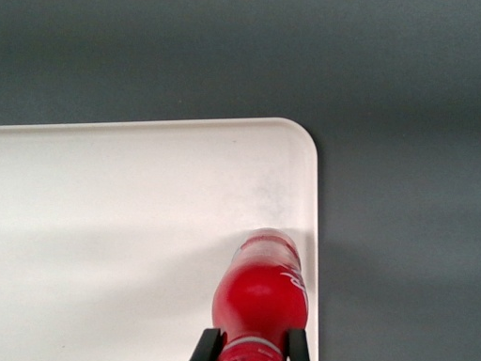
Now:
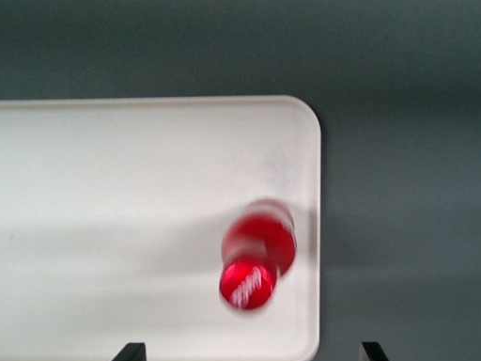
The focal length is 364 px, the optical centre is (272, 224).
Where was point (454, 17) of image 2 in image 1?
[459, 30]
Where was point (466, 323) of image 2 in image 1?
[479, 359]
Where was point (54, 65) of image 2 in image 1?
[31, 87]
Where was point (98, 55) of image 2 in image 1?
[77, 77]
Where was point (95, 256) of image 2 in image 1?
[76, 290]
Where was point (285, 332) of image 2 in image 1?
out of view
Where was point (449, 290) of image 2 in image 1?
[460, 323]
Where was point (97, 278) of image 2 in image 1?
[78, 314]
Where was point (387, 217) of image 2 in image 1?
[391, 246]
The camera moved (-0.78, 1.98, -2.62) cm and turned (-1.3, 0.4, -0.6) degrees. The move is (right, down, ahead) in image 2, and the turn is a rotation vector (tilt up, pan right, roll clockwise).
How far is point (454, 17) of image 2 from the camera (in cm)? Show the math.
Match in image 1: (459, 30)
Lens distortion: small
With the camera's turn undone = (459, 30) rotated by (1.3, -0.4, 0.6) degrees = (460, 22)
Shift in x = 460 - 454 = 6 px, too small to triangulate
Estimated depth ≈ 32.1 cm
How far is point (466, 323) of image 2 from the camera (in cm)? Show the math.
Match in image 1: (479, 359)
Lens distortion: small
With the camera's turn undone = (479, 359) rotated by (1.3, -0.4, 0.6) degrees = (473, 351)
Shift in y = 351 - 323 = 28 px
Pixels from centre = 351 - 224 = 127 px
Depth = (focal length · move down - pixels from centre · move ahead) / shift = (364 · 1.98 - 127 · (-2.62)) / 28 = (720.72 - (-332.74)) / 28 = 1053.46 / 28 = 37.6 cm
